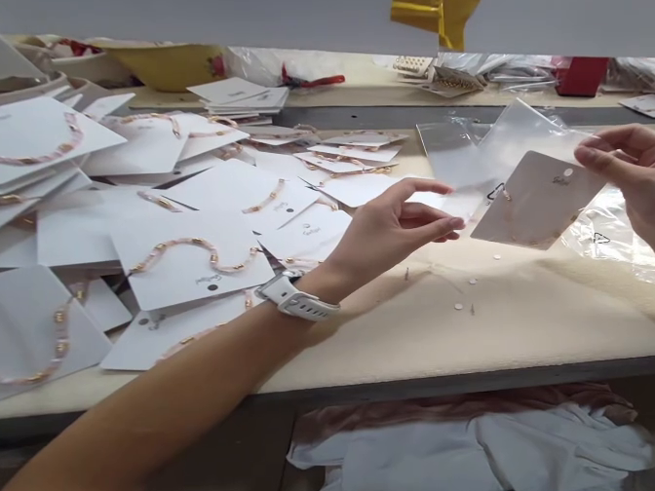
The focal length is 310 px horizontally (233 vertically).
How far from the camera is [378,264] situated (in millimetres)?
223

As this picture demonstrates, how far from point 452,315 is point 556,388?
0.231m

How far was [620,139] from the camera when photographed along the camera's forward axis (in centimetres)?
16.5

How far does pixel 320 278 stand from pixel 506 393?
12.49 inches

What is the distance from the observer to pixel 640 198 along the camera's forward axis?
15.1cm

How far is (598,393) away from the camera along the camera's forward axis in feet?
0.874

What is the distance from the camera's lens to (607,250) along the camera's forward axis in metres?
0.235

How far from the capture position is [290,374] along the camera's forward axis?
25.0 cm

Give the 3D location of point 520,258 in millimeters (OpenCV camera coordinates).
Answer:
(183, 15, 264)

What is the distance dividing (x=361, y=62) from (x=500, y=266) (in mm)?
783

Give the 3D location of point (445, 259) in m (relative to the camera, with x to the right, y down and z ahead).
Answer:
(0.111, 0.018, 0.289)

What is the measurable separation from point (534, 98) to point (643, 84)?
0.227 m

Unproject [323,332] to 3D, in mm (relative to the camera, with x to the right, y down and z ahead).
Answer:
(-3, 94, 267)

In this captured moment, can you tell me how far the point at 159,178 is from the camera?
1.289ft

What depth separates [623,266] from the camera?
0.217 m

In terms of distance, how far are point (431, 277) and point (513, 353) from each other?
0.114 m

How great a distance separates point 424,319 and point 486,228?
0.379 feet

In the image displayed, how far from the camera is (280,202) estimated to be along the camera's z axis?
36.9 centimetres
